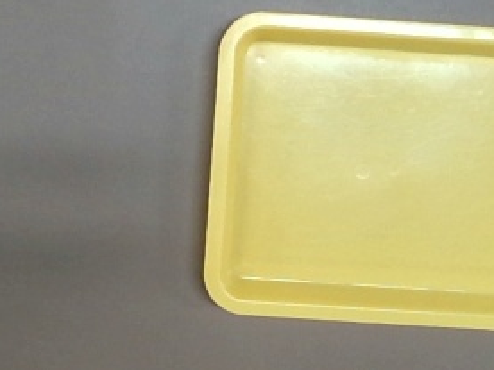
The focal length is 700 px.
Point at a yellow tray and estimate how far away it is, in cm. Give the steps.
Location: (405, 167)
Edge pixels: (396, 322), (416, 24)
Span in the image = sqrt((416 - 396)^2 + (322 - 24)^2) = 299 px
Physical span: about 26.0 cm
Distance = focal length * physical span / span in the image = 700 * 26.0 / 299 = 60.9 cm
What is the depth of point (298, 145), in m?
0.619
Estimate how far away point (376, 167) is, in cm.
62.0
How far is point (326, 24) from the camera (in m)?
0.584
